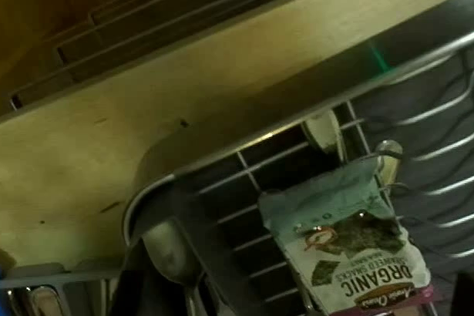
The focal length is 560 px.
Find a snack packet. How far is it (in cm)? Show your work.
Position in the image: (331, 223)
Endpoints: (296, 271), (399, 223)
Apparent size = sqrt((399 - 296)^2 + (271 - 223)^2) = 114 px
Physical size ≈ 8.2 cm
Depth = focal length * physical size / apparent size = 560 * 8.2 / 114 = 40.3 cm
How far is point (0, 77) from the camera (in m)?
0.915
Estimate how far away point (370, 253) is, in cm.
41.1
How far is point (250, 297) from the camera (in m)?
0.439
